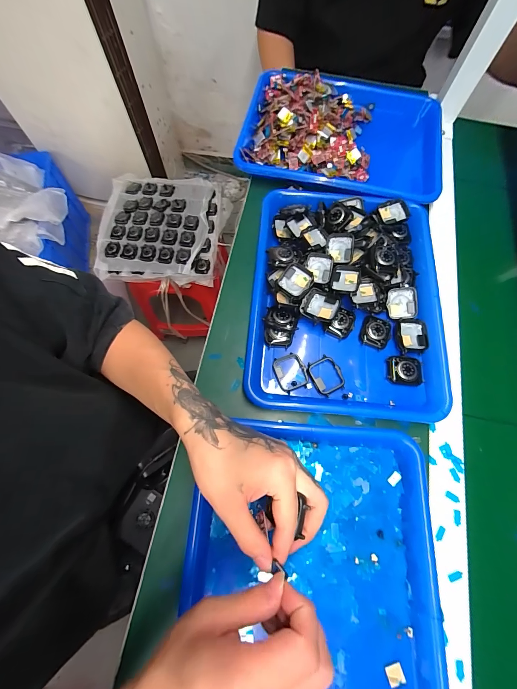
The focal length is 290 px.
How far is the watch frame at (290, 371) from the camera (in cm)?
36.9
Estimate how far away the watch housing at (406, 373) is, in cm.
37.0
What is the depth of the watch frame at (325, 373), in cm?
36.6
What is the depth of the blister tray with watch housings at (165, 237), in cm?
82.3
